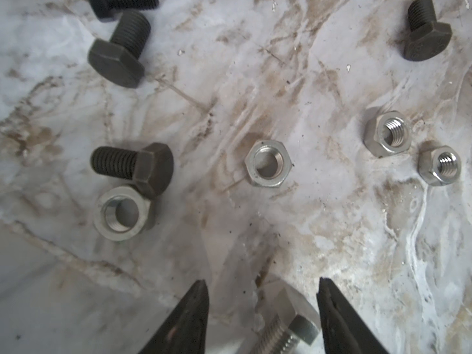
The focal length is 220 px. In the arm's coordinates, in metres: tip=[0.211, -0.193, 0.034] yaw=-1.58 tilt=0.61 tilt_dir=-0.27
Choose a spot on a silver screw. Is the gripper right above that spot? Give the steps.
Silver screw: at (294, 333)
Going straight down, the gripper lands at: (256, 270)
Error right in the picture ≈ 0.015 m
Error up in the picture ≈ -0.021 m
Picture right, in the arm's axes = (cos(yaw), sin(yaw)) = (cos(-1.58), sin(-1.58)) = (-0.009, -1.000)
Picture up, in the arm's axes = (-sin(yaw), cos(yaw)) = (1.000, -0.009)
Move = error right * picture right + error up * picture up = 0.015 * (-0.009, -1.000) + (-0.021) * (1.000, -0.009) = (-0.021, -0.015) m
Target = tip + move = (0.211, -0.193) + (-0.021, -0.015) = (0.190, -0.208) m
Length of the move = sqrt((-0.021)^2 + (-0.015)^2) = 0.026 m
Lined up (within 0.02 m)? 0.026 >= 0.02, so no
